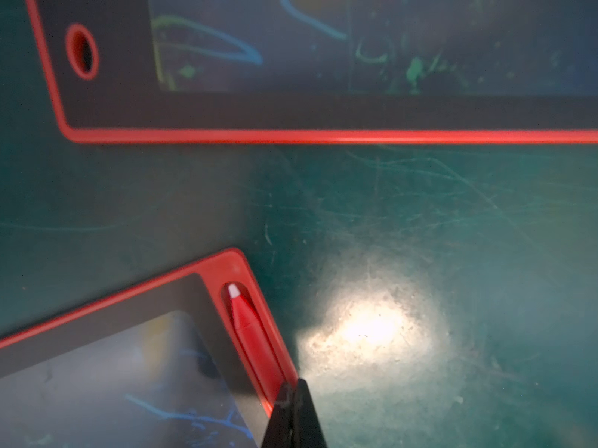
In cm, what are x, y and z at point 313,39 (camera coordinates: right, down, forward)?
(0.4, -4.7, 7.3)

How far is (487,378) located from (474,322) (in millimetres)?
28

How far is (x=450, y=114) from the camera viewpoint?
8.0cm

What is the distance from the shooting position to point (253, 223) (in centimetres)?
8.3

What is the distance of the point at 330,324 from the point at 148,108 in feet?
0.290

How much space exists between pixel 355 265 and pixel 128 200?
78mm

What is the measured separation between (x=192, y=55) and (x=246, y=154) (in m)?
0.027

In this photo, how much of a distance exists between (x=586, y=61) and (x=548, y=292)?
73 millimetres

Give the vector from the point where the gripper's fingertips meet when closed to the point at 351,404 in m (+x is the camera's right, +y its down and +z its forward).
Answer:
(0.024, 0.014, 0.011)

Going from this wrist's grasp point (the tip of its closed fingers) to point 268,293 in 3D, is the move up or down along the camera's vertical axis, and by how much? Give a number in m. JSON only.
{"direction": "up", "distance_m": 0.033}

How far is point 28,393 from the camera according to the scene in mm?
86

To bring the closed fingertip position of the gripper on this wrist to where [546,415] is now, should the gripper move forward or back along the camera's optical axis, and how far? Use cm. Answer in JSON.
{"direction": "forward", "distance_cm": 2.1}

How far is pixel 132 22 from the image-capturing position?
0.068 meters

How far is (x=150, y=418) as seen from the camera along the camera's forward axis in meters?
0.092

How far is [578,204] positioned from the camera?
3.60 inches

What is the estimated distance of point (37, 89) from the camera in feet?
0.232

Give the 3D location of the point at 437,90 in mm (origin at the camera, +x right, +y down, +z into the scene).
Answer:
(41, -36, 78)

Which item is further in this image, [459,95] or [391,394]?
[391,394]

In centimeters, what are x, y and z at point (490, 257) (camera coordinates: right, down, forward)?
(7.0, 1.2, 9.3)

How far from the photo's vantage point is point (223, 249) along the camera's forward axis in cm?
8.4

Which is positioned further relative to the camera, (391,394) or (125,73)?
(391,394)

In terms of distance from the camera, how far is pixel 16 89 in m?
0.070

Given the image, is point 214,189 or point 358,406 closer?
point 214,189

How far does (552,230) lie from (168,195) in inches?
5.26

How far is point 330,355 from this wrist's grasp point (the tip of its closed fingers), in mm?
17
